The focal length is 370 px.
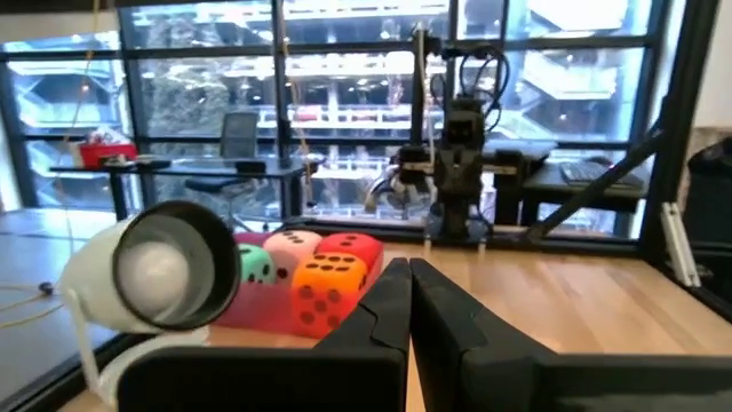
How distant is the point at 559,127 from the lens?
2256 mm

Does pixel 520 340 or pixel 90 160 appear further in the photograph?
pixel 90 160

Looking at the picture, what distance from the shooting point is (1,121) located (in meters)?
2.887

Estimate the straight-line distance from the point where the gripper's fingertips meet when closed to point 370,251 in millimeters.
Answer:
382

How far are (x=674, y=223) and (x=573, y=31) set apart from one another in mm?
1940

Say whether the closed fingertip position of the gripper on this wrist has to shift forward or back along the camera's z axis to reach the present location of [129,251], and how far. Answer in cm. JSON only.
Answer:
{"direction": "forward", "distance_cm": 18.6}

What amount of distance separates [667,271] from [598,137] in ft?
6.450

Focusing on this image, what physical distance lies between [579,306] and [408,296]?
18.56 inches

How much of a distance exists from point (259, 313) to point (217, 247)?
0.424 ft

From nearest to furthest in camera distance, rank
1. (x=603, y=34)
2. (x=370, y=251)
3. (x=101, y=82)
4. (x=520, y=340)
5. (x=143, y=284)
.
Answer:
1. (x=520, y=340)
2. (x=143, y=284)
3. (x=370, y=251)
4. (x=603, y=34)
5. (x=101, y=82)

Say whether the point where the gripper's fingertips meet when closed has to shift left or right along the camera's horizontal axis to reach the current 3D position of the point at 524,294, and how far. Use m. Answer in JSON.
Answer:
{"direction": "right", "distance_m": 0.195}

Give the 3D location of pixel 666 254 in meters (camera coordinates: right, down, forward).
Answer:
(0.495, 0.075, 0.609)

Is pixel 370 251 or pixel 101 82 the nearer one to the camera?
pixel 370 251

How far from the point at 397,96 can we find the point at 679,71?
6.191ft

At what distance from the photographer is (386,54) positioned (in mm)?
2354

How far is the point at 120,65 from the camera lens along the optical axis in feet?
8.927

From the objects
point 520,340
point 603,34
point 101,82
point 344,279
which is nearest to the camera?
point 520,340

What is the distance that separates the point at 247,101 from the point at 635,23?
2.445 m

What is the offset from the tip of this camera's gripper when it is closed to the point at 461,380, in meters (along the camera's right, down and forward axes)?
(0.005, 0.009, -0.049)

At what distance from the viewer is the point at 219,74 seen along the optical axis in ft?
8.617

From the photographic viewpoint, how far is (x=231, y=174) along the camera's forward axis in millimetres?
2162

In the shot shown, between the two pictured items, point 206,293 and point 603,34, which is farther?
point 603,34

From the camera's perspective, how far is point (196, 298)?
337 millimetres

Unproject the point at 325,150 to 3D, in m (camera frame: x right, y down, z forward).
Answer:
(-0.307, -0.411, 2.582)

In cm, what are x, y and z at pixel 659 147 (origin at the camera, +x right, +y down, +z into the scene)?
(51.3, -11.1, 64.7)

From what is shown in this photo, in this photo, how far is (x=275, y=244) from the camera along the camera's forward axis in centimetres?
48.9

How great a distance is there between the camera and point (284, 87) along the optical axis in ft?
8.299
